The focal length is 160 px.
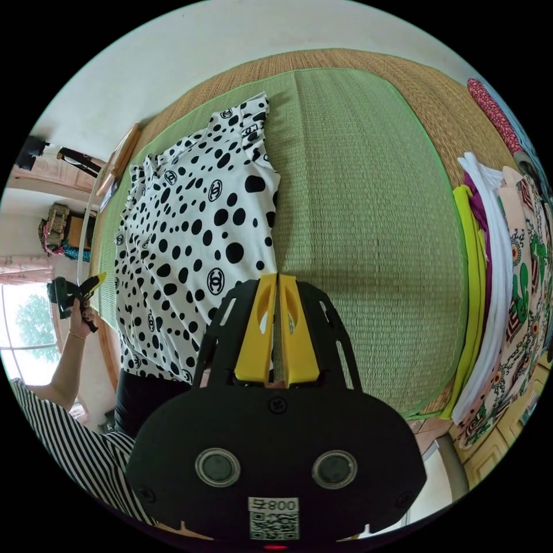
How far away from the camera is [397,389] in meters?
0.143

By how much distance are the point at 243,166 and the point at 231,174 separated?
0.024m

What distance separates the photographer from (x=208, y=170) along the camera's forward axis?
237 mm

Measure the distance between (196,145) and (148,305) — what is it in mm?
354

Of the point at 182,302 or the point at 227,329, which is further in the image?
the point at 182,302

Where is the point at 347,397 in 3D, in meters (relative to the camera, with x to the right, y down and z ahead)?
(0.025, 0.041, 0.046)

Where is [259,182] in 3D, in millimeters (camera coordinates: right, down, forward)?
(-24, -134, 195)

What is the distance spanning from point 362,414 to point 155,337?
0.364m

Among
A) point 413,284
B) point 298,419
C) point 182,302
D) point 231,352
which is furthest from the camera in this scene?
point 182,302

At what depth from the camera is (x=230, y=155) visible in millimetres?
218

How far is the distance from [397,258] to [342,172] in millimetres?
128

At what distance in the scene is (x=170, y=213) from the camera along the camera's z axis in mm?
261

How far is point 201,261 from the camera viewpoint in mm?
233

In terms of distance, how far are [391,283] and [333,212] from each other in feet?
0.350

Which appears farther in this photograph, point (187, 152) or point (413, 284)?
point (187, 152)

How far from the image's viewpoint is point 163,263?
26.2 centimetres

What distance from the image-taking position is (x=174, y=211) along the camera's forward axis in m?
0.258

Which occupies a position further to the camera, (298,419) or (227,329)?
(227,329)

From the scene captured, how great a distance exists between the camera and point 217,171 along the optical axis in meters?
0.228

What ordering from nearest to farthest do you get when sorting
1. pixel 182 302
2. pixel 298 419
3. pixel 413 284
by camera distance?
1. pixel 298 419
2. pixel 413 284
3. pixel 182 302

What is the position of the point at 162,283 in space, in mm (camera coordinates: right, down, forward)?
(-212, 4, 252)

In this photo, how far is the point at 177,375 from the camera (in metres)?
0.245

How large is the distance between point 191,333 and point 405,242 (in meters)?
0.319
